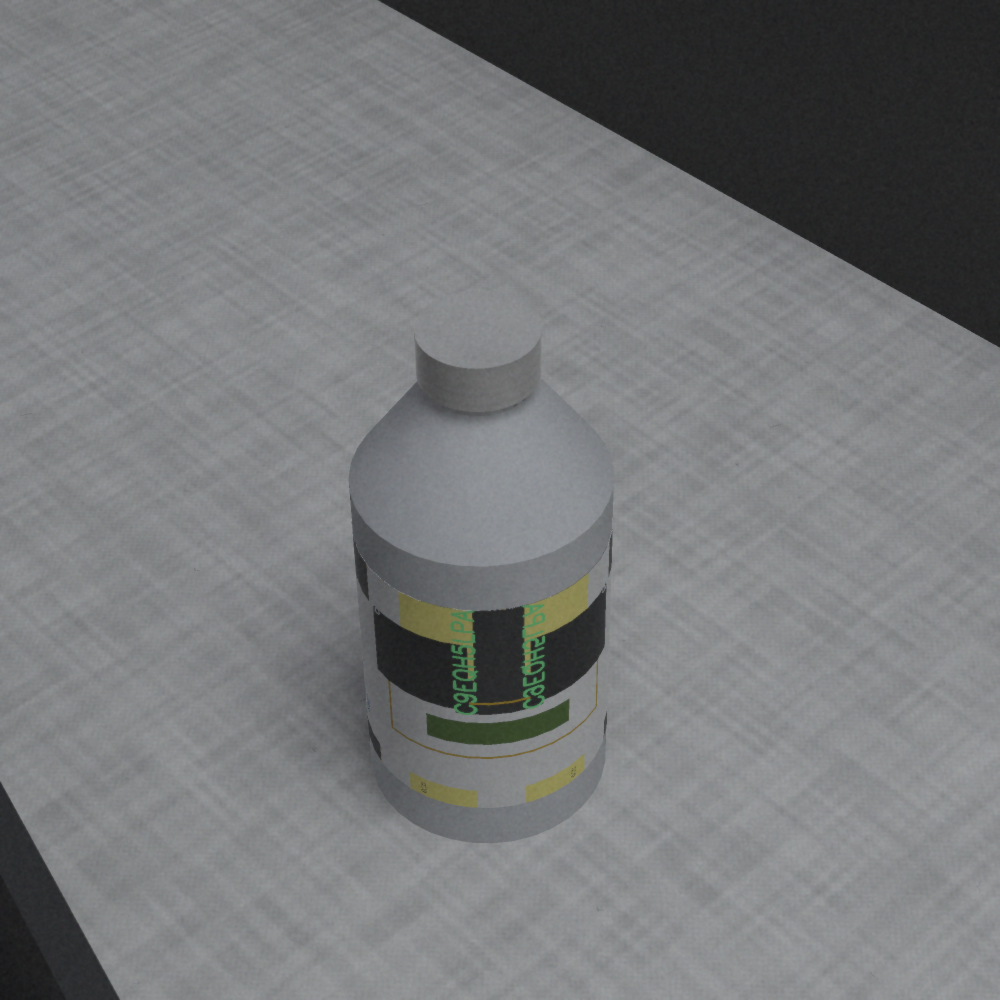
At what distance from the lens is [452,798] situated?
57.1 cm

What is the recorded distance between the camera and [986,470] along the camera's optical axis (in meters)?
0.690

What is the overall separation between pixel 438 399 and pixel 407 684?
8.4 cm

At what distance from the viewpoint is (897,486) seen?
2.248 feet

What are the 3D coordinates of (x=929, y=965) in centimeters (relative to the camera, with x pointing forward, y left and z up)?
(55.1, -11.0, -11.9)

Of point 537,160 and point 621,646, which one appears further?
point 537,160

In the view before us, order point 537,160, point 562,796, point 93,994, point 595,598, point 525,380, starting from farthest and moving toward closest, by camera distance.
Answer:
1. point 537,160
2. point 562,796
3. point 595,598
4. point 525,380
5. point 93,994

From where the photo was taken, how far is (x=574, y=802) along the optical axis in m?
0.586

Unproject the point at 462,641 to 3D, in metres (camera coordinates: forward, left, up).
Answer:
(0.529, 0.009, -0.035)

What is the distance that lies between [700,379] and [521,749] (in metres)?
0.208

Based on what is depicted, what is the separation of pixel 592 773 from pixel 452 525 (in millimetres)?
110

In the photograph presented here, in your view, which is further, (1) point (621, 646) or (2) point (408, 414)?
(1) point (621, 646)

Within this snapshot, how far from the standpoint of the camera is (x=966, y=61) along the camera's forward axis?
687 mm

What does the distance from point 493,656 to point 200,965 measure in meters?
0.113

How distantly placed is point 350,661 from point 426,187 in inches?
9.66

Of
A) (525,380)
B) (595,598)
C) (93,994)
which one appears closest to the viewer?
(93,994)

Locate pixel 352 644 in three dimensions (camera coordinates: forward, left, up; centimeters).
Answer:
(63.7, 4.4, -4.3)

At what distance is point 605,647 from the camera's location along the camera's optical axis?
22.16 inches

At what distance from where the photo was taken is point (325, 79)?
0.870m

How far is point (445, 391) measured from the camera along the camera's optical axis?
0.501 metres

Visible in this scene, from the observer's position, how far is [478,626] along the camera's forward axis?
525 millimetres

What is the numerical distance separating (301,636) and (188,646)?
0.110 ft

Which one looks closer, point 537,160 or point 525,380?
point 525,380
